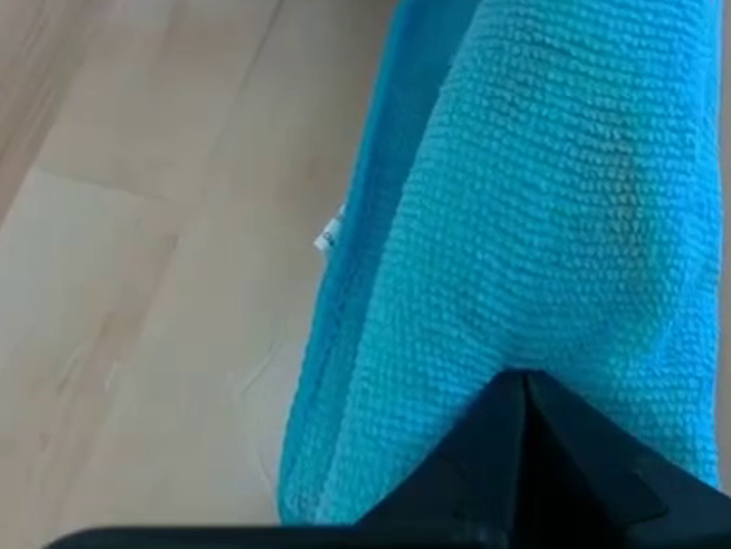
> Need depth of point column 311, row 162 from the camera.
About 12.5 cm from the camera.
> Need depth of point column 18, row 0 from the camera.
About 15.6 cm from the camera.
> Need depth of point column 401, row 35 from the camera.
About 12.0 cm from the camera.
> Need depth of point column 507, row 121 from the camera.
About 9.9 cm from the camera.
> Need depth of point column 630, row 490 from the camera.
About 6.1 cm from the camera.
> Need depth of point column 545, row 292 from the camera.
About 9.5 cm from the camera.
